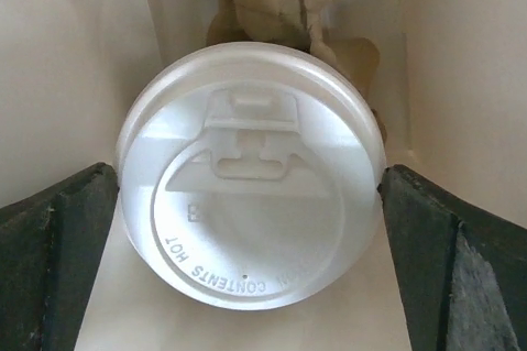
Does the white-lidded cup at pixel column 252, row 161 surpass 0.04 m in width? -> Yes.
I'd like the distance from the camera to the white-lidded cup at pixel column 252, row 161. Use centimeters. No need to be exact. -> The range from the camera to the white-lidded cup at pixel column 252, row 161 is 14 cm.
